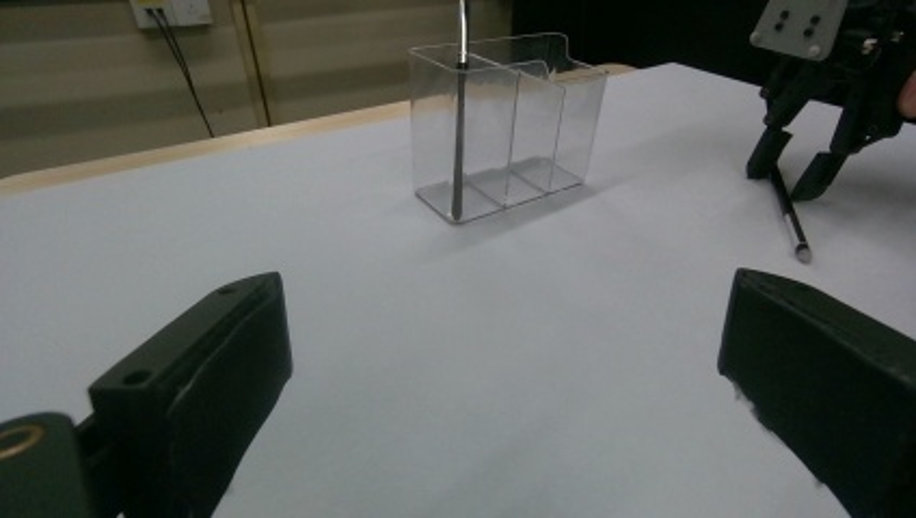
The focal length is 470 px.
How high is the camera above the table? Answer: 6.7 inches
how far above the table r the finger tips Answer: 3.8 inches
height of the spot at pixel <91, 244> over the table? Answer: 0.0 inches
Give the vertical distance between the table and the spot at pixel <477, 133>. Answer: 2.5 inches
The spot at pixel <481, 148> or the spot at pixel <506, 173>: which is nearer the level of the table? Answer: the spot at pixel <506, 173>
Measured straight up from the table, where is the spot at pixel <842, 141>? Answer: 2.0 inches
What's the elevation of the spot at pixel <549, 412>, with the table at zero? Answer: 0.0 inches
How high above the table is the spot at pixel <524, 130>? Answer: 2.3 inches
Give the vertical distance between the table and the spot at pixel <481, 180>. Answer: 1.2 inches
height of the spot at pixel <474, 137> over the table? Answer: 2.4 inches
